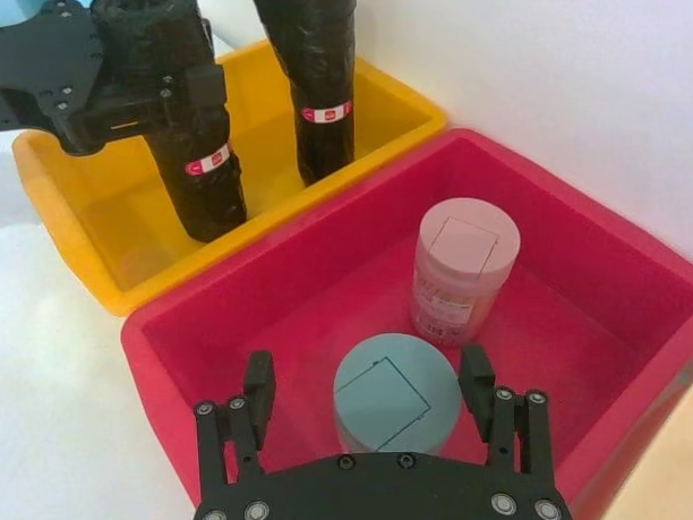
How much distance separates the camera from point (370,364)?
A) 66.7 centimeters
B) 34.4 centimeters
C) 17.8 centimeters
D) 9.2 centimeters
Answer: C)
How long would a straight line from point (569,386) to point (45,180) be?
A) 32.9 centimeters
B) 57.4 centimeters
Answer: A)
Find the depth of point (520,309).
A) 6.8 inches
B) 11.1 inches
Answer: B)
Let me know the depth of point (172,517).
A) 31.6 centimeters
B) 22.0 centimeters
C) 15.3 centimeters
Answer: B)
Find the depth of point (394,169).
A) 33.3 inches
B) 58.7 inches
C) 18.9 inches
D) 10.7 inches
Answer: D)
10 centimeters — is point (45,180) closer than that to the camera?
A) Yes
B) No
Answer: B)
